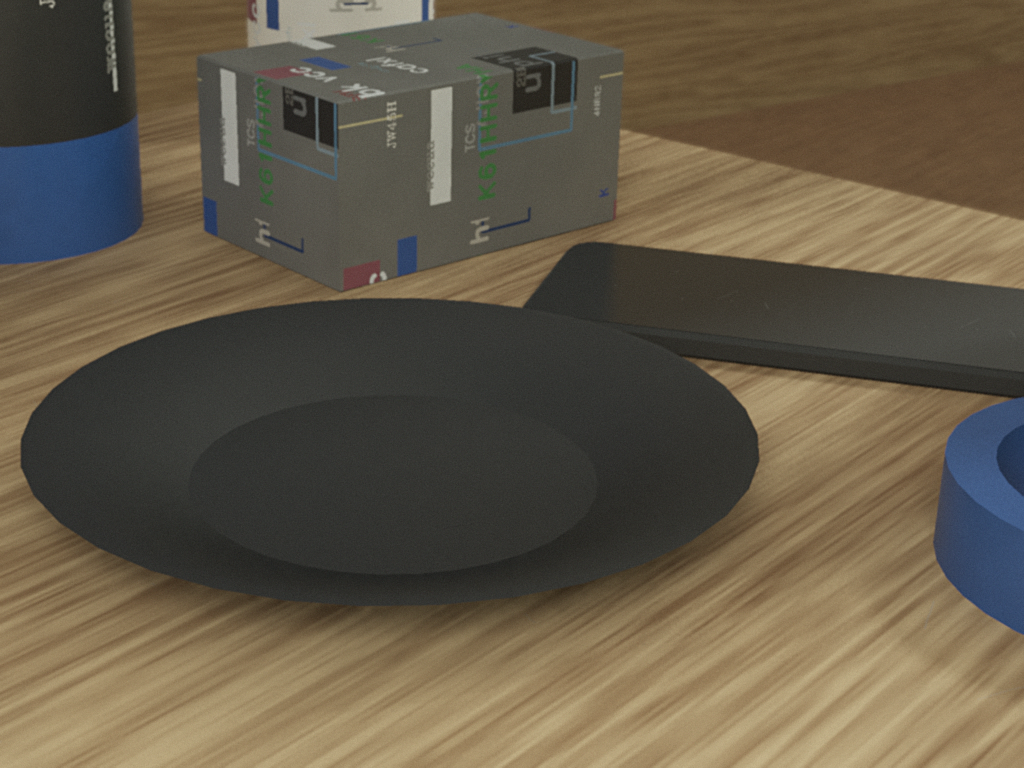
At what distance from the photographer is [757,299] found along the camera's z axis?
1.862 feet

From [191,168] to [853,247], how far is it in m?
0.259

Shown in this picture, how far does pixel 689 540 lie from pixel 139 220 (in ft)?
1.026

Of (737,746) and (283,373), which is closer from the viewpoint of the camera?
(737,746)

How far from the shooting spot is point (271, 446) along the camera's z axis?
0.468 metres

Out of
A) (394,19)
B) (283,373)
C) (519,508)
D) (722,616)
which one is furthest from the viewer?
(394,19)

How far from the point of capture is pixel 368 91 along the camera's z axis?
0.574 meters

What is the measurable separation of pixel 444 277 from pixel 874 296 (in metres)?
0.141

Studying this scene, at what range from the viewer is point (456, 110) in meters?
0.596

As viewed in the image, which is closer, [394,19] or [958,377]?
[958,377]

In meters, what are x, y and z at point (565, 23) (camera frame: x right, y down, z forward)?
(0.121, -0.812, 4.087)

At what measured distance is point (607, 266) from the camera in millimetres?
593

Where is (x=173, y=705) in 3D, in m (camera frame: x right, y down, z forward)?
(-0.068, 0.065, 0.364)

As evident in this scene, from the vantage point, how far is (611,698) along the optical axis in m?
0.371

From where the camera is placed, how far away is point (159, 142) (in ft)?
2.448

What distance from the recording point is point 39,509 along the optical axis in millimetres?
441

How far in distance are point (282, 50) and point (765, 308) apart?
0.193 metres
